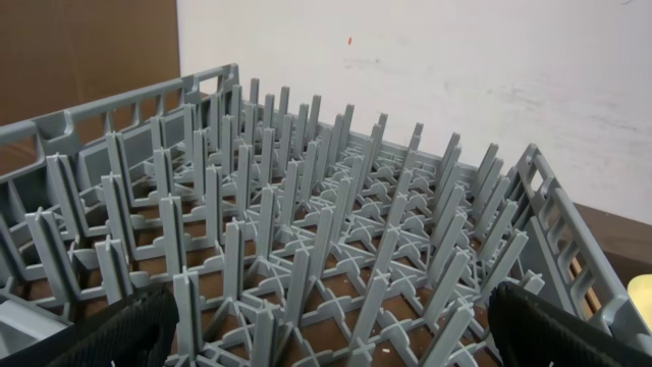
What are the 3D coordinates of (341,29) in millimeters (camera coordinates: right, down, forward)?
(22, -261, 556)

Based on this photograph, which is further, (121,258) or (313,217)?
(313,217)

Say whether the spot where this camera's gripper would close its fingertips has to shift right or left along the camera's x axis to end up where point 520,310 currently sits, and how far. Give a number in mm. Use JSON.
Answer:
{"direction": "right", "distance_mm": 48}

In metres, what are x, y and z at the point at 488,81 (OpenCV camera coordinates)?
(0.252, -0.162, 0.519)

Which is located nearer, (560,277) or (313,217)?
(560,277)

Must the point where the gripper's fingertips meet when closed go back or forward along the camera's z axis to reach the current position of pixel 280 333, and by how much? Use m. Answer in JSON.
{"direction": "forward", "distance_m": 0.154}

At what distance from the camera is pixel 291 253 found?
32.2 cm

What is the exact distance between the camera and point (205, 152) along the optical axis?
1.152 ft

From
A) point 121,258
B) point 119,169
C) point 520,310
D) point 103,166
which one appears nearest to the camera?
point 520,310

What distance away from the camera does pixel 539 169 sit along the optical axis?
411 millimetres

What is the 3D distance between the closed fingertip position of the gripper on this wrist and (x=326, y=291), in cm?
19.6

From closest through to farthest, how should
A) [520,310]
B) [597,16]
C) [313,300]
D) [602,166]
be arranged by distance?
[520,310], [313,300], [597,16], [602,166]

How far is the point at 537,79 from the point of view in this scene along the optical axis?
49.7cm

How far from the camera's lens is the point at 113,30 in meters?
0.524

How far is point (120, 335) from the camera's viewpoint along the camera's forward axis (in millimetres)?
72

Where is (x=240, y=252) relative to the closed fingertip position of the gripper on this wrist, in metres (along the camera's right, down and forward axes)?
(-0.064, 0.017, 0.148)

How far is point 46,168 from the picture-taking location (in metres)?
0.299

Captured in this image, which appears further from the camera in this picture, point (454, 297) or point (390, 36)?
point (390, 36)

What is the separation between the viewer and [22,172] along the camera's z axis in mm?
281

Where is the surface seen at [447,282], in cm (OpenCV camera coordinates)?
(9.3, 7.7, 25.7)

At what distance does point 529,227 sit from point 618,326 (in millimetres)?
166

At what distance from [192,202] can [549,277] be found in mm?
371

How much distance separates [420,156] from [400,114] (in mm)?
89

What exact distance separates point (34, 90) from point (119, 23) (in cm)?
17.0

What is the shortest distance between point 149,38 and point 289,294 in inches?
22.65

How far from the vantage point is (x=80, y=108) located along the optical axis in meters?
0.320

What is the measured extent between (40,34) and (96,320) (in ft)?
1.781
